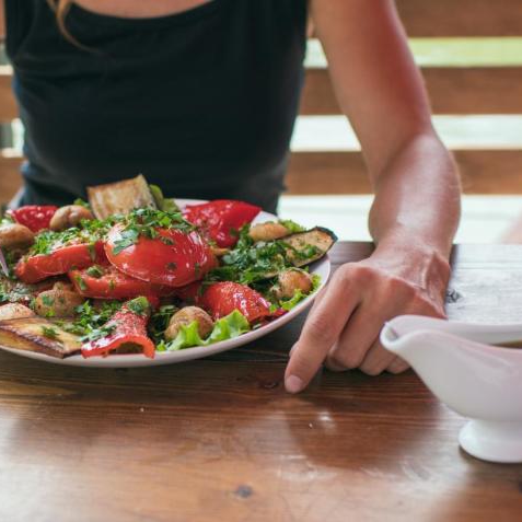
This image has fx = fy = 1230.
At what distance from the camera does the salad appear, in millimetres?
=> 887 mm
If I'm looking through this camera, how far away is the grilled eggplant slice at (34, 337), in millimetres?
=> 829 mm
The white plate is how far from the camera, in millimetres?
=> 825 mm
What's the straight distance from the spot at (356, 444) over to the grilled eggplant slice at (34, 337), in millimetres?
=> 225 mm
